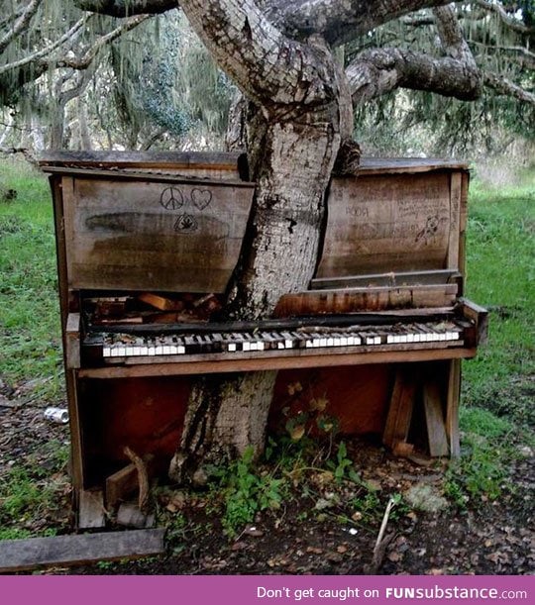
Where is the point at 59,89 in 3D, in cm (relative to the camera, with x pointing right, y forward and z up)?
(-372, 1244, 382)

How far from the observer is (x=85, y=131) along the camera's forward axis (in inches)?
695

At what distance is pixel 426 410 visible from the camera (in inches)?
165

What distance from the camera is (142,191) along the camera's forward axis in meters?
3.42

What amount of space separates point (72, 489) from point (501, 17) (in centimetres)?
951

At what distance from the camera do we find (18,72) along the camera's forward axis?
34.2 ft

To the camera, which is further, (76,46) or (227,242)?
(76,46)

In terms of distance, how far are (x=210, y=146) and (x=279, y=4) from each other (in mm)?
18518

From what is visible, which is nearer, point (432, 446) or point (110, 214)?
point (110, 214)

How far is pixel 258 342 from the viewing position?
3.30 m

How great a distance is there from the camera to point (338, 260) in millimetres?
3871

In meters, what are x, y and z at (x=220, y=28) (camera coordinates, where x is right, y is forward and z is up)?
(-0.22, 3.20, 1.27)

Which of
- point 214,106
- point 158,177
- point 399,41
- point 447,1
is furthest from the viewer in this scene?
point 214,106

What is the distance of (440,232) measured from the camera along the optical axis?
12.9 feet

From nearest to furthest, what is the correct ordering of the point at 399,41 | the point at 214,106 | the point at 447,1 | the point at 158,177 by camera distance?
1. the point at 158,177
2. the point at 447,1
3. the point at 399,41
4. the point at 214,106

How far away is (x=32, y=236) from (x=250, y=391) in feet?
25.8

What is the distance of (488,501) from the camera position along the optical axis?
3.82m

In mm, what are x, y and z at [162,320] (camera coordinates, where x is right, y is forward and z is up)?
(-542, 3600, -93)

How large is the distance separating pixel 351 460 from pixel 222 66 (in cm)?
232

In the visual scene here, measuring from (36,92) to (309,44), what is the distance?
9.75 meters

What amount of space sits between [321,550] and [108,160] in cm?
222

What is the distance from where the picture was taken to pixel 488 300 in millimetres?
7902
